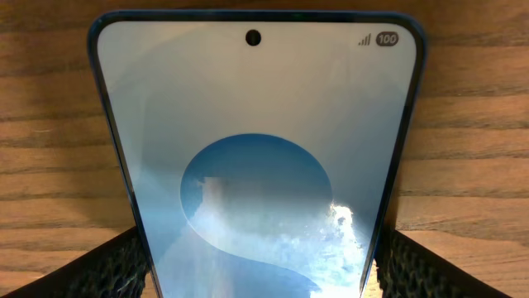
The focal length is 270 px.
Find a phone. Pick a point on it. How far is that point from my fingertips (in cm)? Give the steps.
Where the fingertips would meet: at (264, 244), depth ≈ 9.5 cm
Phone: at (258, 98), depth ≈ 6.8 cm
Ahead = object depth - fingertip depth = 6.8 - 9.5 = -2.7 cm
Right of the fingertips ≈ -0.1 cm
Down from the fingertips ≈ -4.6 cm
Distance = √(ahead² + right² + down²) = √((-2.7)² + (-0.1)² + (-4.6)²) = 5.3 cm
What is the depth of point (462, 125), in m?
0.075
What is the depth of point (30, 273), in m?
0.105
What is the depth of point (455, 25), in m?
0.064
